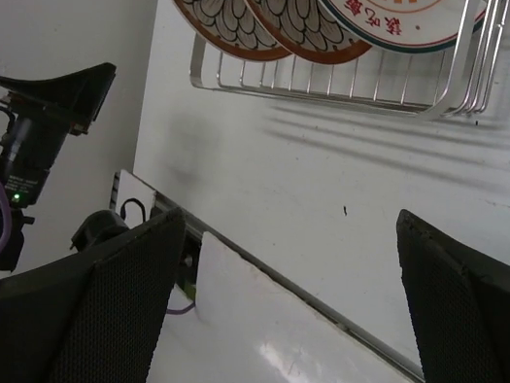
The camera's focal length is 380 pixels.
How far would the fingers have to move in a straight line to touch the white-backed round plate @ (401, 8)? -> Approximately 7.5 inches.
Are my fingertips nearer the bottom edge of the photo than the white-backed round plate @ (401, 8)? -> Yes.
